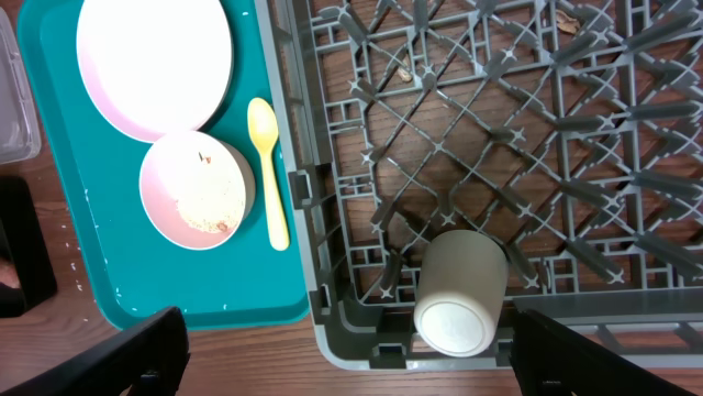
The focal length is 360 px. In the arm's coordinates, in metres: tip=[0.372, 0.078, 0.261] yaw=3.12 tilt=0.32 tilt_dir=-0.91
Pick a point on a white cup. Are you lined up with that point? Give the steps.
White cup: pixel (465, 262)
Spot straight below the gripper: (404, 185)
Error right in the picture: about 0.052 m
Error up in the picture: about -0.047 m
Picture right, in the arm's axes = (cos(yaw), sin(yaw)) = (cos(3.12), sin(3.12)) = (-1.000, 0.022)
Picture up, in the arm's axes = (-sin(yaw), cos(yaw)) = (-0.022, -1.000)
Move = error right * picture right + error up * picture up = 0.052 * (-1.000, 0.022) + (-0.047) * (-0.022, -1.000) = (-0.051, 0.048) m
Target = tip + move = (0.372, 0.078) + (-0.051, 0.048) = (0.321, 0.126) m
Length of the move = sqrt((-0.051)^2 + 0.048^2) = 0.070 m
Lined up (within 0.02 m)? 0.070 >= 0.02, so no
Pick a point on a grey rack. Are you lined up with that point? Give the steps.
Grey rack: pixel (511, 153)
Spot straight below the gripper: (404, 185)
Error right in the picture: about 0.094 m
Error up in the picture: about 0.033 m
Picture right, in the arm's axes = (cos(yaw), sin(yaw)) = (cos(3.12), sin(3.12)) = (-1.000, 0.022)
Picture up, in the arm's axes = (-sin(yaw), cos(yaw)) = (-0.022, -1.000)
Move = error right * picture right + error up * picture up = 0.094 * (-1.000, 0.022) + 0.033 * (-0.022, -1.000) = (-0.095, -0.031) m
Target = tip + move = (0.372, 0.078) + (-0.095, -0.031) = (0.277, 0.047) m
Length of the move = sqrt((-0.095)^2 + (-0.031)^2) = 0.100 m
Lined up (within 0.02 m)? 0.100 >= 0.02, so no
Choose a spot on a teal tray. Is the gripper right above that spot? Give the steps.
Teal tray: pixel (235, 284)
Spot straight below the gripper: (404, 185)
Error right in the picture: about -0.190 m
Error up in the picture: about -0.125 m
Picture right, in the arm's axes = (cos(yaw), sin(yaw)) = (cos(3.12), sin(3.12)) = (-1.000, 0.022)
Picture up, in the arm's axes = (-sin(yaw), cos(yaw)) = (-0.022, -1.000)
Move = error right * picture right + error up * picture up = -0.190 * (-1.000, 0.022) + (-0.125) * (-0.022, -1.000) = (0.193, 0.121) m
Target = tip + move = (0.372, 0.078) + (0.193, 0.121) = (0.565, 0.199) m
Length of the move = sqrt(0.193^2 + 0.121^2) = 0.228 m
Lined up (within 0.02 m)? 0.228 >= 0.02, so no
